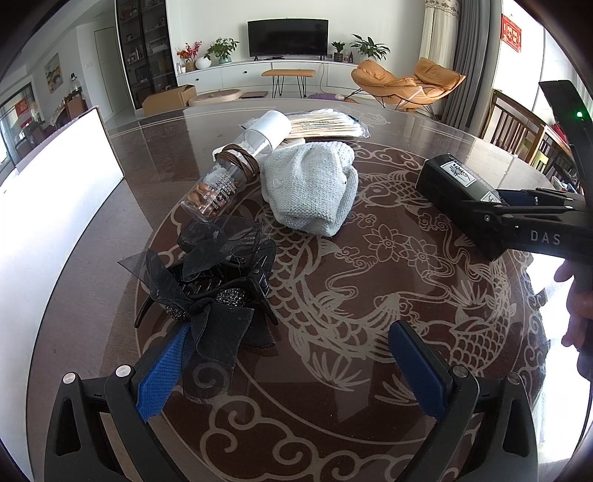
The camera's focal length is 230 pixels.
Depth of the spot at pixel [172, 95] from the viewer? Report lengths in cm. 180.5
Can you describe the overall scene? A round, dark patterned table holds a few small items in a bright living room. Gripper fingers with blue pads reach in from the bottom, and another gripper on the right is by a black object with a white label. Behind the table are a long white cabinet, plants and curtains.
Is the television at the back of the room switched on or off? The television looks switched off, as its screen is dark.
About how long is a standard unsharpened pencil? A standard unsharpened pencil is about 19 centimetres (7.5 inches) long.
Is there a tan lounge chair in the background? Yes, there is.
